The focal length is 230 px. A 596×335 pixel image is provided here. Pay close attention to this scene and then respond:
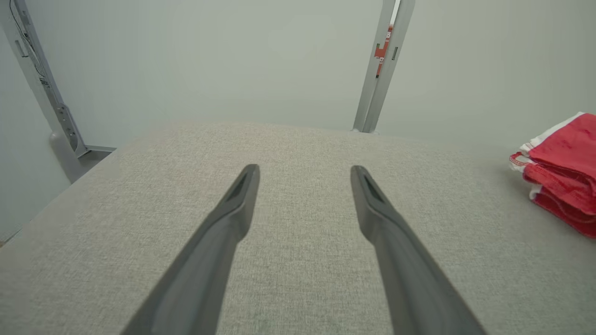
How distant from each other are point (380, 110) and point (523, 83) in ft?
1.45

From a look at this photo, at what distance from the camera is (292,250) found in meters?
0.21

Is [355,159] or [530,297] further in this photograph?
[355,159]

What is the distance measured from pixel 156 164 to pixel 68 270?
0.497 feet

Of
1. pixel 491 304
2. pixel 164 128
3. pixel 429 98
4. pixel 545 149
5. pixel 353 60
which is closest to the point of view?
pixel 491 304

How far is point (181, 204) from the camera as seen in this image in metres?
0.25

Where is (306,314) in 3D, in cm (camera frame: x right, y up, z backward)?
(0.7, -11.7, -16.9)

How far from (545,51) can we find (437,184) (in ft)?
2.30

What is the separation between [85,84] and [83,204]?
684mm

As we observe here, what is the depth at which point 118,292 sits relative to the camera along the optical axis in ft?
0.55

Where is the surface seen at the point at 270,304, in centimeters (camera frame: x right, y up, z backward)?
(-2.1, -11.1, -17.1)

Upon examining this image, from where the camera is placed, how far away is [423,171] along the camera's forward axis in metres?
0.33

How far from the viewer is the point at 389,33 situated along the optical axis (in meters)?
0.61

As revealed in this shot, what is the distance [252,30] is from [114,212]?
0.56 metres

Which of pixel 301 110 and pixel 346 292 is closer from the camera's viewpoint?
pixel 346 292

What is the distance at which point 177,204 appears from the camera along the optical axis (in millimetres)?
245

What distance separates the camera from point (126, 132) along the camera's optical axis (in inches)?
30.67

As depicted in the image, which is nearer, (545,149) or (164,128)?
(545,149)

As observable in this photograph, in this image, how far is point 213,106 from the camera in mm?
726

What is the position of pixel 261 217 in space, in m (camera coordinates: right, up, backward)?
(-0.037, -0.060, -0.236)

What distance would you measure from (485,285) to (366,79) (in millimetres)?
598

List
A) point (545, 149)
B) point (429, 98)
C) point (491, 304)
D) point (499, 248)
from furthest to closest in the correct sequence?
point (429, 98), point (545, 149), point (499, 248), point (491, 304)

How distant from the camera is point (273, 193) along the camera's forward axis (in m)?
0.27
